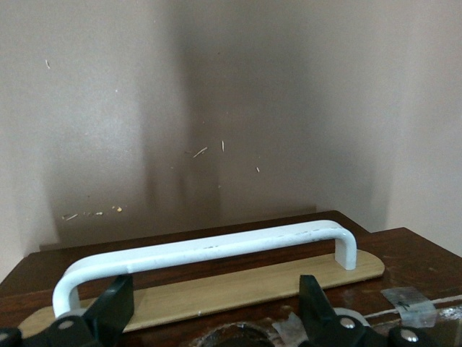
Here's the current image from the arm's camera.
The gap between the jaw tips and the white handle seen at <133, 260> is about 0.05 m.
